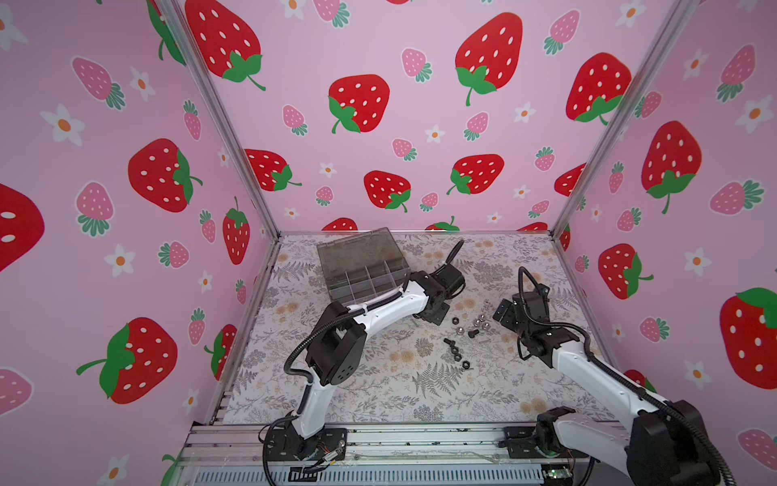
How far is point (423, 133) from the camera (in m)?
0.950
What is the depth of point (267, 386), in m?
0.855
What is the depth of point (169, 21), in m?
0.697
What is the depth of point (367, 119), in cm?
91.8
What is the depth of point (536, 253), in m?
1.176
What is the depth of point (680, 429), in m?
0.442
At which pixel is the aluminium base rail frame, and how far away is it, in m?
(228, 454), 0.741 m
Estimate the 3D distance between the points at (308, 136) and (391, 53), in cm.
34.9
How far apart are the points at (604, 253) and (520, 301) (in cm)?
52.1
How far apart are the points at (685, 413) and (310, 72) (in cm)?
106.5
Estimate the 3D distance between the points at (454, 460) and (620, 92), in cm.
110.8
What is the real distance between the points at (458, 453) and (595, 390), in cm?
39.5
